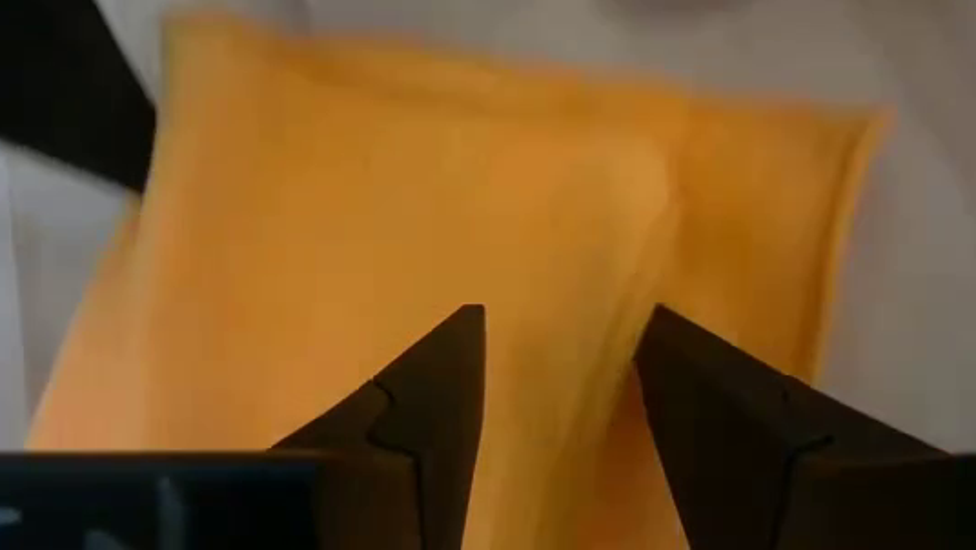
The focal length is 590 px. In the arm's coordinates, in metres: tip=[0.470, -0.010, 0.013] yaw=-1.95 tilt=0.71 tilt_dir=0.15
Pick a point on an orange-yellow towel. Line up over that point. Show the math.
Orange-yellow towel: at (396, 183)
Spot straight below the gripper: (589, 328)
Error right in the picture ~ -0.047 m
Error up in the picture ~ 0.036 m
Picture right, in the arm's axes = (cos(yaw), sin(yaw)) = (cos(-1.95), sin(-1.95)) = (-0.370, -0.929)
Picture up, in the arm's axes = (-sin(yaw), cos(yaw)) = (0.929, -0.370)
Move = error right * picture right + error up * picture up = -0.047 * (-0.370, -0.929) + 0.036 * (0.929, -0.370) = (0.051, 0.030) m
New position = tip + move = (0.470, -0.010) + (0.051, 0.030) = (0.521, 0.020) m
Distance to move = sqrt(0.051**2 + 0.030**2) = 0.059 m
Lined up before moving (within 0.02 m)? 0.059 >= 0.02, so no
